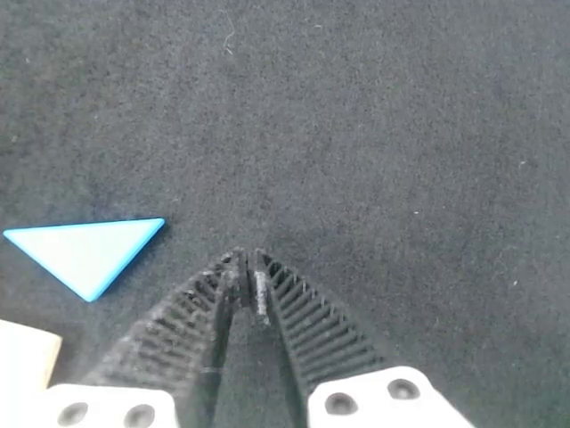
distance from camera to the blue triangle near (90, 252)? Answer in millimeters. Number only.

128

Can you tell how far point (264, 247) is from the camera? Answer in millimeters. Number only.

145

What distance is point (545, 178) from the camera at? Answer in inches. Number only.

6.6

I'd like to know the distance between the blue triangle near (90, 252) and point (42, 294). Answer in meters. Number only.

0.022

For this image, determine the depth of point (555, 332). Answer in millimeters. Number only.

162

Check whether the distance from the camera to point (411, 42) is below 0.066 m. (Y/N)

N.

